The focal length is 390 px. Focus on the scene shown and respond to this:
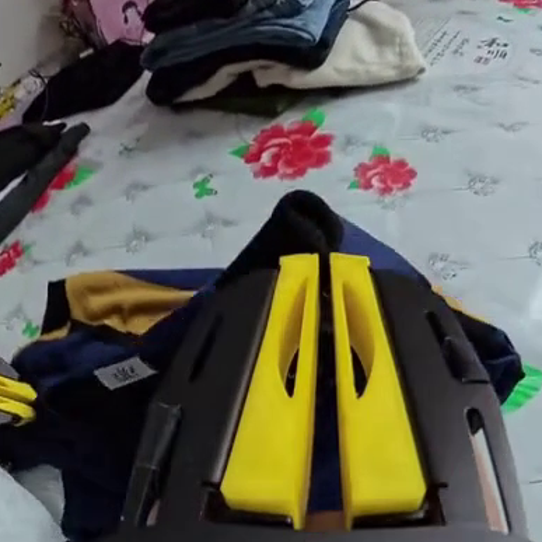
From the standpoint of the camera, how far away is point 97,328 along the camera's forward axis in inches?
18.53

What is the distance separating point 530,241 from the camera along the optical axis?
1.299ft

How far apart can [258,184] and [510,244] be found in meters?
0.360

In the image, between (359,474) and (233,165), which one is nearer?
(359,474)

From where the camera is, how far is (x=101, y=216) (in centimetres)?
65.6

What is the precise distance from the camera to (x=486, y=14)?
74.6 centimetres

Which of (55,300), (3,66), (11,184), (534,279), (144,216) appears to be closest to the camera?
(534,279)

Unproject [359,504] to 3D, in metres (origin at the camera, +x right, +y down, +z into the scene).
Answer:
(0.014, 0.039, 0.057)

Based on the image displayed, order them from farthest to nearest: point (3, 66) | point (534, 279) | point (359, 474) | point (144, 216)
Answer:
point (3, 66) → point (144, 216) → point (534, 279) → point (359, 474)

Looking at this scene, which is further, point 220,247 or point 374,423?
point 220,247

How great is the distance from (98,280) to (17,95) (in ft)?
3.696

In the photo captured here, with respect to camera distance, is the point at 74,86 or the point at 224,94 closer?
the point at 224,94

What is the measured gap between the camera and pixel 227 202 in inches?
22.66

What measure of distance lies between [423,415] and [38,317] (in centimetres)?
63.3

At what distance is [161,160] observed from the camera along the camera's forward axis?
0.700 metres

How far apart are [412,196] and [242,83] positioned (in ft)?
1.350

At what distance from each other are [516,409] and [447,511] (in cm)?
32.9

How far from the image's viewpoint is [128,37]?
3.639 ft

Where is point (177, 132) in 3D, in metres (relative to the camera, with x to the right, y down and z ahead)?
(-0.189, -0.273, 0.742)

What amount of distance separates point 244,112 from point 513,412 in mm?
654

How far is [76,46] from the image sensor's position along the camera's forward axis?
1.282m

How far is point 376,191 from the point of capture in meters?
0.506

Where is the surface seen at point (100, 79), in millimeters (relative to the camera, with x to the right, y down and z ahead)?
(-478, -520, 956)
